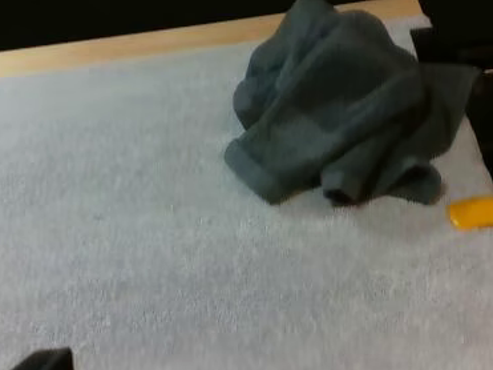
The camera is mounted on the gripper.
### Could you tell me the width of the dark grey-green towel at pixel (339,111)?
17.9 cm

### From where this photo was taken, how far away is the dark grey-green towel at pixel (339,111)?
It's roughly 60.9 cm from the lens.

